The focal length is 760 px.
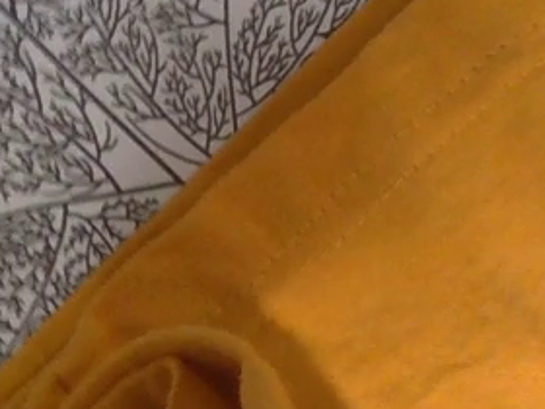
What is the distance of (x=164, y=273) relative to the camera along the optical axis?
0.366ft

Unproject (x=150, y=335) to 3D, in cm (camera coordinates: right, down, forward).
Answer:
(-1.7, 1.8, 10.2)

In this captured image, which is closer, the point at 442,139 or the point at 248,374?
the point at 248,374

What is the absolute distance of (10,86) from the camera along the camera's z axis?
109 millimetres

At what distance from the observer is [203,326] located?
4.05 inches

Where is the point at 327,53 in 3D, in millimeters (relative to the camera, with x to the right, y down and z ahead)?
(9, -24, 121)

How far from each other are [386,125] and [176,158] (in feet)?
0.107

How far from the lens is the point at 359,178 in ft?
0.382

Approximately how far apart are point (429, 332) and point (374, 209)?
2.2 cm

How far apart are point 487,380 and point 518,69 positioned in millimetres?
51

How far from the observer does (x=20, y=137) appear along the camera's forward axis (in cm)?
11.0

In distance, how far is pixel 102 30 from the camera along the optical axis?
0.369 ft

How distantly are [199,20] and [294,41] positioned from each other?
0.052ft

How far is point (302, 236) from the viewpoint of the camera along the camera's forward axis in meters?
0.115

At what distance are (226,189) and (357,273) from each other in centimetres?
2.4

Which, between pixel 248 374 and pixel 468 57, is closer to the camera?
pixel 248 374

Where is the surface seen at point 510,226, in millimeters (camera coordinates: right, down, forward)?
(38, 4, 125)

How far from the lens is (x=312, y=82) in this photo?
119mm

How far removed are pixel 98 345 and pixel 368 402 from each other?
44 mm

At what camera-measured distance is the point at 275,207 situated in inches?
4.50
